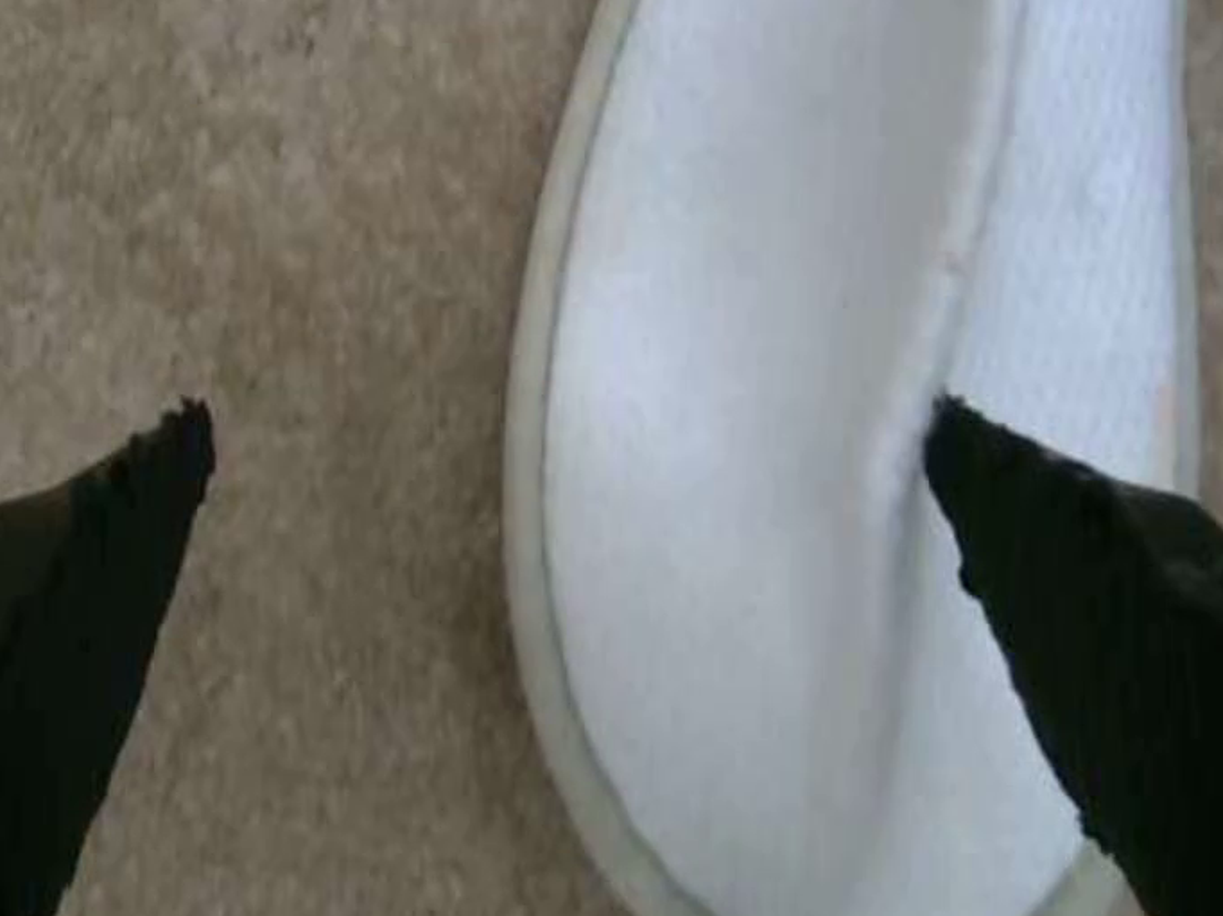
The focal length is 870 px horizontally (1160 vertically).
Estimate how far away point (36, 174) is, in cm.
16.3
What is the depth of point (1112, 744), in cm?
9.1
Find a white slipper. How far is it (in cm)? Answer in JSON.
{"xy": [867, 174], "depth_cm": 15.1}
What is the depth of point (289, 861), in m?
0.147
